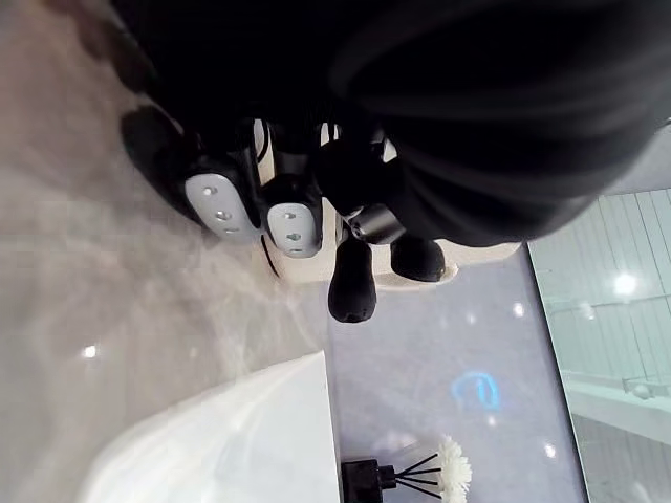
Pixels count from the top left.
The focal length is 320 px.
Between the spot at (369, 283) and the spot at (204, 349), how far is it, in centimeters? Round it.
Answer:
6
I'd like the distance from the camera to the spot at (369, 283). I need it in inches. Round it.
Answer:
4
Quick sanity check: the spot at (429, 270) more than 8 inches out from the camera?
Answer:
no
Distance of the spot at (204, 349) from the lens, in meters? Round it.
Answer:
0.11
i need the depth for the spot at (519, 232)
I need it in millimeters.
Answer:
78
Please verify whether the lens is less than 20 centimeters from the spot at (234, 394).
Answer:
yes
